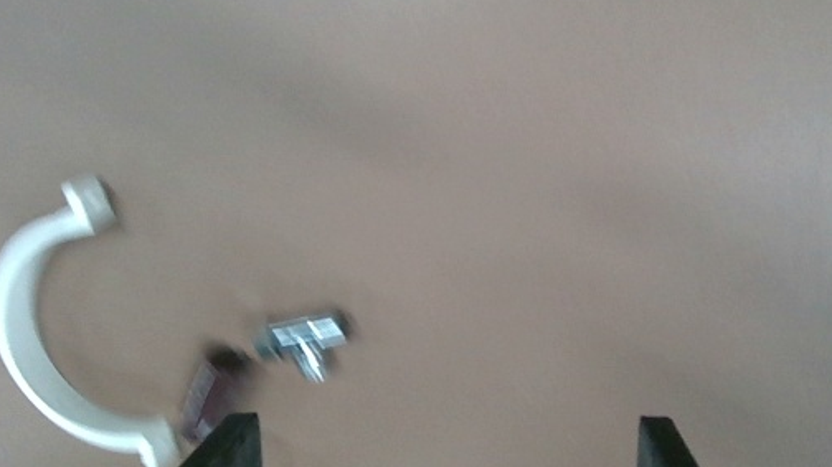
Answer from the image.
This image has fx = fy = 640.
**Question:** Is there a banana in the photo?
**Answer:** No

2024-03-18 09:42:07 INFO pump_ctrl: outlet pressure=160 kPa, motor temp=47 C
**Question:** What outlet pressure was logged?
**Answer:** 160 kPa

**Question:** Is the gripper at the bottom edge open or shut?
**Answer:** Open

**Question:** How should I move, left or right, to get my gripper in line with the white curved clamp at column 17, row 322? Return JSON.
**Answer:** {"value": "left"}

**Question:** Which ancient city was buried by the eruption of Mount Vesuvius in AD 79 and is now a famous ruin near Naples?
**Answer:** The city was Pompeii.

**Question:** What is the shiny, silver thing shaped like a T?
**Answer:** A metal T-shaped fitting

